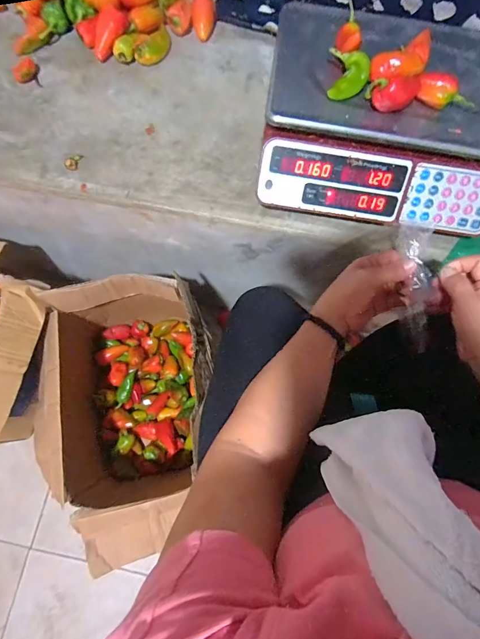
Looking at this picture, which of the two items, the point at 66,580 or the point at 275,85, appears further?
the point at 66,580

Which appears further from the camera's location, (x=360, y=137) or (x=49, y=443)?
(x=49, y=443)

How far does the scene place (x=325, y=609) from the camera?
0.477ft

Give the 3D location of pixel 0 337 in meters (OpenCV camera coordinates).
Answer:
(-0.415, 0.031, 0.573)

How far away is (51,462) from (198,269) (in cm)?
46.1

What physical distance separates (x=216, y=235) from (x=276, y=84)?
0.234 m

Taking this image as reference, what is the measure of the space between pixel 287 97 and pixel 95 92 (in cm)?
34.0

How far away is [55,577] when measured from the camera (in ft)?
2.685

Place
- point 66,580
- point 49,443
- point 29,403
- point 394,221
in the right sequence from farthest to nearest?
1. point 66,580
2. point 29,403
3. point 49,443
4. point 394,221

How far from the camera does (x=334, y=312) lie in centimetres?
40.2

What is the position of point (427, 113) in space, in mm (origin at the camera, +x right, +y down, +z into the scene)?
(258, -285, 472)

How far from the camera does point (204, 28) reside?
606mm

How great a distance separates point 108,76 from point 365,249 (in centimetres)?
53.1

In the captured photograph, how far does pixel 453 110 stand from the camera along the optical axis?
18.38 inches

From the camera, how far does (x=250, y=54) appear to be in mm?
635

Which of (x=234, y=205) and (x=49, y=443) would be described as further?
(x=49, y=443)

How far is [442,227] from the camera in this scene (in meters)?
0.510

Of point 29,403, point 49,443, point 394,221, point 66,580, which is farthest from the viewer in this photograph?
point 66,580

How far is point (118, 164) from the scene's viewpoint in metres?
0.535

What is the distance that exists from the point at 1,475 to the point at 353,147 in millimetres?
1058

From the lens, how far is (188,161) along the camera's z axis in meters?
0.546

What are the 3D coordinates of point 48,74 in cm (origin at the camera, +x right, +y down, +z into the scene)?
(-32.9, -42.0, 56.6)
